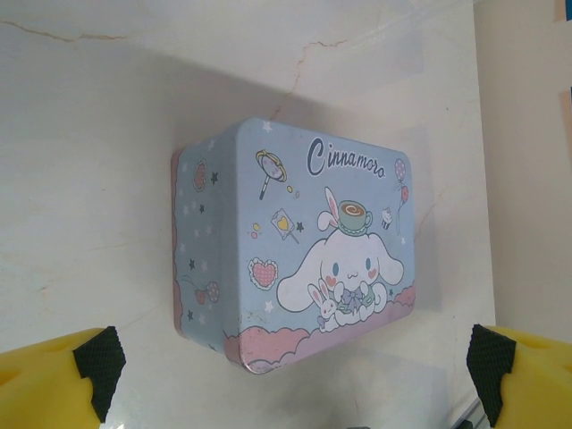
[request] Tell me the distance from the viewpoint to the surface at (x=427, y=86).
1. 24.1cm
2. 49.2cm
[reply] 2.
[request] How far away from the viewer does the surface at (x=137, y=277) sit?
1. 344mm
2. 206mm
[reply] 2.
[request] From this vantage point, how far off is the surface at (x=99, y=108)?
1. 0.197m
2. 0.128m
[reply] 1.
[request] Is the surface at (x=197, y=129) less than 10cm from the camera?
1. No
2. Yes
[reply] 1.
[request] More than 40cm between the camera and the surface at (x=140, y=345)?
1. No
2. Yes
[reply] 1.
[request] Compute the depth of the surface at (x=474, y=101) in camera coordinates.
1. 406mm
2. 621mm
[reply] 2.
